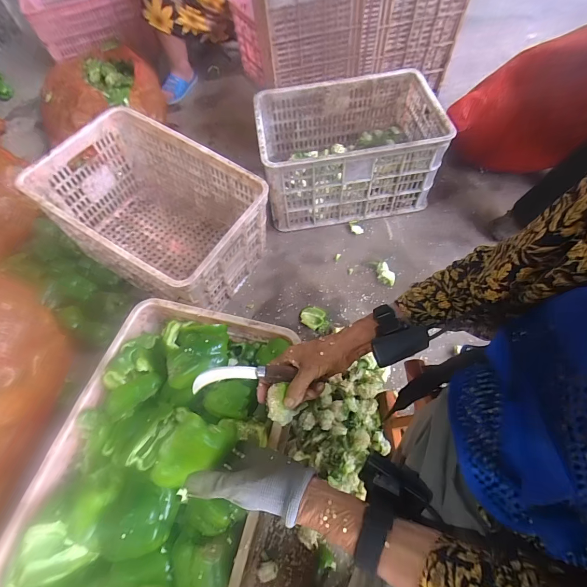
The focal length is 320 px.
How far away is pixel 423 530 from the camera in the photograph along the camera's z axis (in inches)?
12.10

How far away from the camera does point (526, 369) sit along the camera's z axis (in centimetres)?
32.1

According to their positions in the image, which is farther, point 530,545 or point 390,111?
point 390,111

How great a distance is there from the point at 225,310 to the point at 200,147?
482mm

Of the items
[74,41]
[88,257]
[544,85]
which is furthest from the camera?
[74,41]

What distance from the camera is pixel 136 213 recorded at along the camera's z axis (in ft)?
3.87

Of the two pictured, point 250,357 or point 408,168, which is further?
point 408,168

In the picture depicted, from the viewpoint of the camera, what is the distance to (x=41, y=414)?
0.73 meters

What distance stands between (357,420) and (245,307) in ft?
1.56

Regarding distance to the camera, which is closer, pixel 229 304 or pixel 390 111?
pixel 229 304

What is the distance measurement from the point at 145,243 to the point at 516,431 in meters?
1.13

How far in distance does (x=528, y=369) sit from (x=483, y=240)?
3.017 ft

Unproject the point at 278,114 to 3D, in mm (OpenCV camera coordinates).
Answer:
(-54, -636, 1149)

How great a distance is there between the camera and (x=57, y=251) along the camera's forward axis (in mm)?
1146

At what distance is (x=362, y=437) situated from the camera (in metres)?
0.75

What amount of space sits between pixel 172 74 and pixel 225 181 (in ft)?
4.41

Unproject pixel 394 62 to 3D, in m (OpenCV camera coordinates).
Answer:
(0.373, -0.854, 1.196)

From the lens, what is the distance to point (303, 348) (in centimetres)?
44.8

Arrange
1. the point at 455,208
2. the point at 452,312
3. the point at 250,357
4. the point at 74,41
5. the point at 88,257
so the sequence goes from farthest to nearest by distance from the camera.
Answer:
the point at 74,41, the point at 455,208, the point at 88,257, the point at 250,357, the point at 452,312

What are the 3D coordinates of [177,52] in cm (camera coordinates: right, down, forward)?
(-61.8, -128.6, 172.4)

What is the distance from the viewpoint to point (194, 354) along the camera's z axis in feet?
1.86

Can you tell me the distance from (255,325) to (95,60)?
2182 millimetres

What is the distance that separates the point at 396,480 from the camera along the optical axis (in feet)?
1.16
